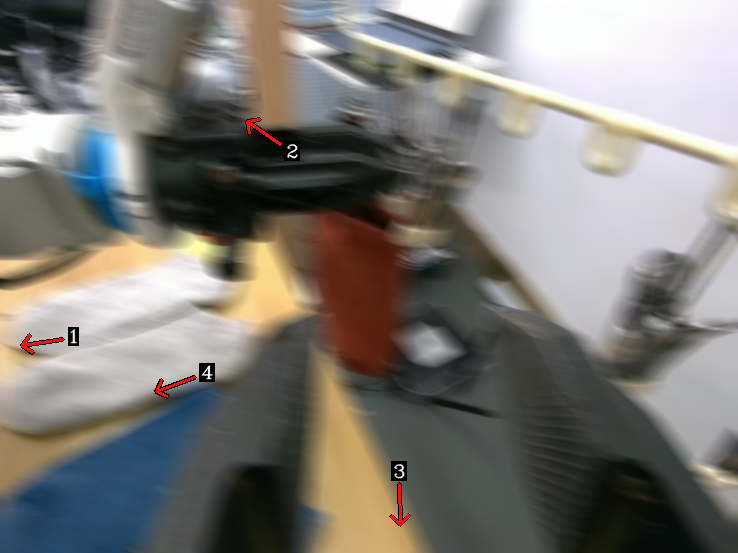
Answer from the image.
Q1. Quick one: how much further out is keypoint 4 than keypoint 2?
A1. 14.1 cm.

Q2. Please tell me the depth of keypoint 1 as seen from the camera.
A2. 38.7 cm.

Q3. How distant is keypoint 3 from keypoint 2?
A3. 26.3 cm.

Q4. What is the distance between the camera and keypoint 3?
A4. 29.5 cm.

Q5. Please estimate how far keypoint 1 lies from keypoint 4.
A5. 14.3 cm.

